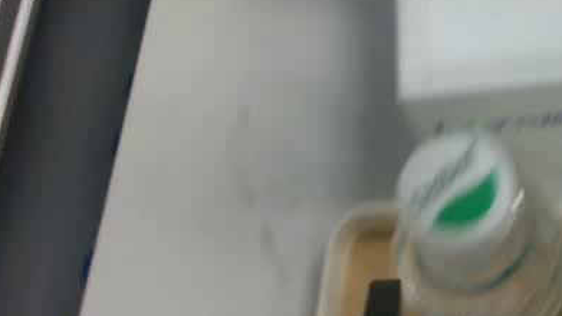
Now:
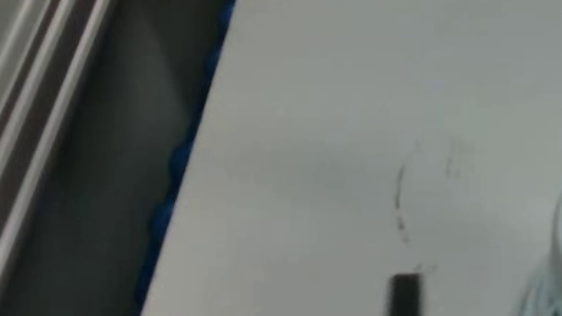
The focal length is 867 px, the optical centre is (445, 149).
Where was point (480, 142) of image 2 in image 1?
out of view
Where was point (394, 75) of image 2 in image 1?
out of view
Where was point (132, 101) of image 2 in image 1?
out of view
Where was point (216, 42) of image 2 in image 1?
out of view
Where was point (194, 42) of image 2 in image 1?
out of view
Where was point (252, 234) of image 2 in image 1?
out of view
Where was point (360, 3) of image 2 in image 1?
out of view
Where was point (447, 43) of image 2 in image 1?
out of view
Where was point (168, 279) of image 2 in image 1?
out of view
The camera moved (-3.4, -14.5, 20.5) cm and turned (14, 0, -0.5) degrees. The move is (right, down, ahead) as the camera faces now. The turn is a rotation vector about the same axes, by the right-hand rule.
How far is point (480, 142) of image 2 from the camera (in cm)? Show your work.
In image 1: out of view, so can't triangulate
Estimated depth ≈ 40.3 cm
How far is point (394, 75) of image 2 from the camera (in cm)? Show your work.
In image 1: out of view, so can't triangulate
Estimated depth ≈ 43.3 cm
